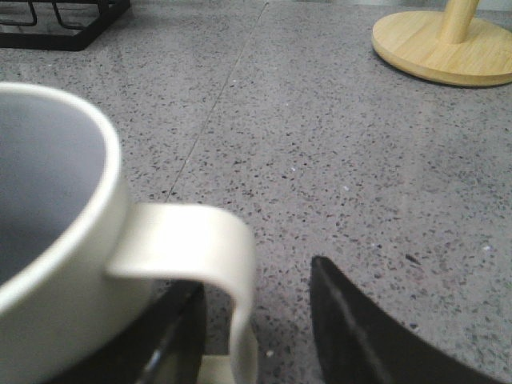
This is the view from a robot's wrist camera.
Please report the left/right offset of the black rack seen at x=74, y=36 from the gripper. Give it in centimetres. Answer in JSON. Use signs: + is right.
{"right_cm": -15.9}
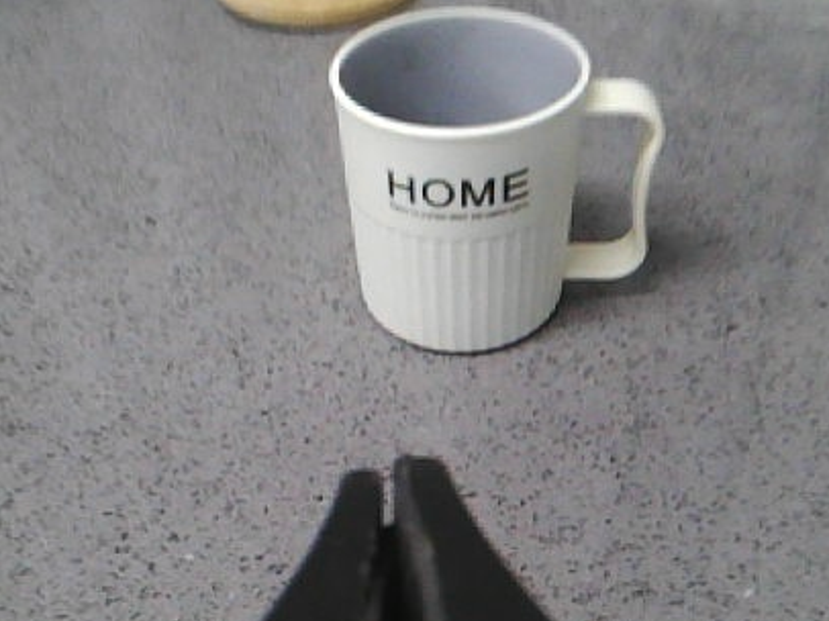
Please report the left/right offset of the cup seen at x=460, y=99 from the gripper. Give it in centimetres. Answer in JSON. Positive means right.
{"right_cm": 2.3}
